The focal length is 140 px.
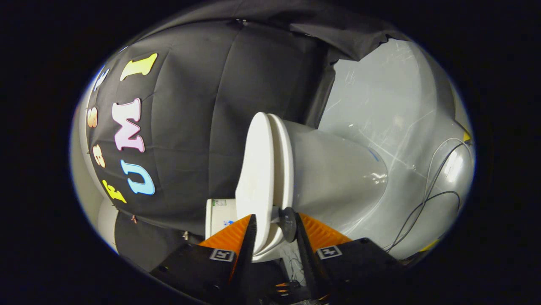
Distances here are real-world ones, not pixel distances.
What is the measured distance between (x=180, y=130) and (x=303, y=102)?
2.191 ft

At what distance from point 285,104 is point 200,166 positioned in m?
0.608

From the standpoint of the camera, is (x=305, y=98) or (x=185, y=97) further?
(x=305, y=98)

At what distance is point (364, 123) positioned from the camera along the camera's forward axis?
441 mm

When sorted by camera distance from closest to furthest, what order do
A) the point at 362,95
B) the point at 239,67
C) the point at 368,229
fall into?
the point at 368,229
the point at 362,95
the point at 239,67

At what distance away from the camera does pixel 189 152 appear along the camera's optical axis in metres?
0.654

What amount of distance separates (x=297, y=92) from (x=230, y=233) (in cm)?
73.6

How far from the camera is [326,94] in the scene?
2.084ft

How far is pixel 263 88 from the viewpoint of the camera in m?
0.593

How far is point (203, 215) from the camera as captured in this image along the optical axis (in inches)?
35.90

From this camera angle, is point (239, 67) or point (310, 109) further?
point (310, 109)

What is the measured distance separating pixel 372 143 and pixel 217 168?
0.771m

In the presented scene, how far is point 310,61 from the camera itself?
0.558 metres

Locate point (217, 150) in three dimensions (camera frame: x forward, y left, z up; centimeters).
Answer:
(69.5, 30.3, 4.9)

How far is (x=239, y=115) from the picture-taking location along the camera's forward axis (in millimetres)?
635

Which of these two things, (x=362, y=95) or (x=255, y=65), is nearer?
(x=362, y=95)

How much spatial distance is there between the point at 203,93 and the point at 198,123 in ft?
0.553

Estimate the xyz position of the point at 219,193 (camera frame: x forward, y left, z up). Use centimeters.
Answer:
(84.4, 36.6, -27.1)

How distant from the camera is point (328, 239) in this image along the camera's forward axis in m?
0.079

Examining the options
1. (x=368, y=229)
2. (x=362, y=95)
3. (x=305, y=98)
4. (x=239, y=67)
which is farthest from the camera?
(x=305, y=98)

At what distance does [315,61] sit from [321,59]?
0.151ft

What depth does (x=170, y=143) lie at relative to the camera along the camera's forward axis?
0.597 meters

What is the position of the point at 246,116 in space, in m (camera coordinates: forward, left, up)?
(0.647, 0.138, 0.234)
